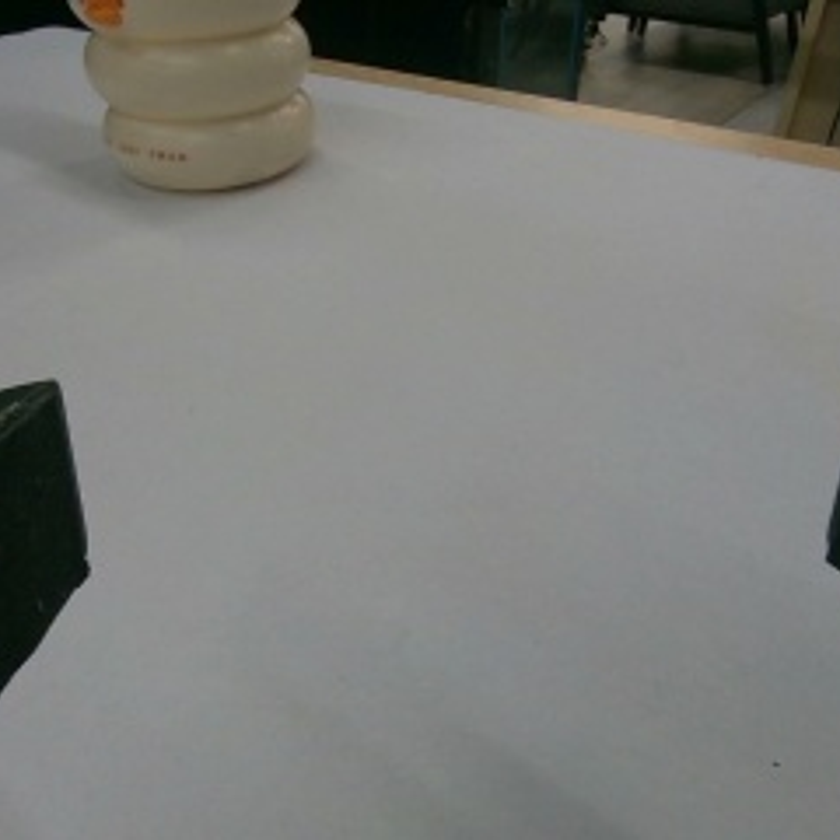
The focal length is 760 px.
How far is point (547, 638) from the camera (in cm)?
15.9
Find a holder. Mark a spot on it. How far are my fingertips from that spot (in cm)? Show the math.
Where the fingertips would meet: pixel (461, 478), depth ≈ 11.2 cm
Holder: pixel (201, 96), depth ≈ 32.5 cm
Forward = object depth - fingertip depth = 32.5 - 11.2 = 21.3 cm
Right of the fingertips ≈ -9.4 cm
Down from the fingertips ≈ -14.8 cm
Distance = √(forward² + right² + down²) = √(21.3² + (-9.4)² + (-14.8)²) = 27.6 cm
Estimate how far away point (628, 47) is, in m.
3.513
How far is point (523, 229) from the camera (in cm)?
31.9
